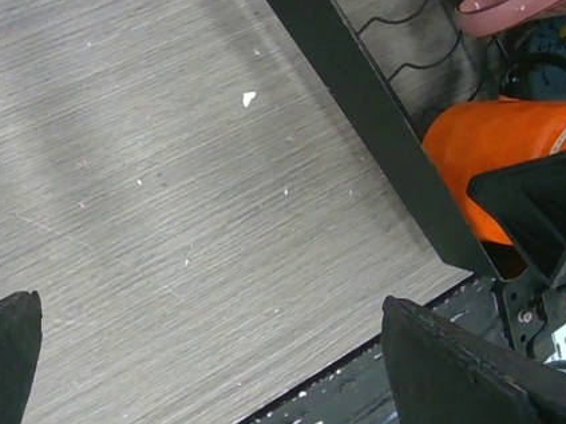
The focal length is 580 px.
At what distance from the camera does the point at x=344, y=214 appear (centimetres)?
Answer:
39.5 centimetres
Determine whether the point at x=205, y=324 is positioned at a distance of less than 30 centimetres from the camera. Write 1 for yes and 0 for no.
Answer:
0
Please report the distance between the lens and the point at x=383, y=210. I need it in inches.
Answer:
16.2 inches
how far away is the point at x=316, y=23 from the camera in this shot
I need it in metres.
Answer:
0.304 metres
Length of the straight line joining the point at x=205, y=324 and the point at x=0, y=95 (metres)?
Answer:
0.176 metres
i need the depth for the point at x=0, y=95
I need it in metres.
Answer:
0.280 metres
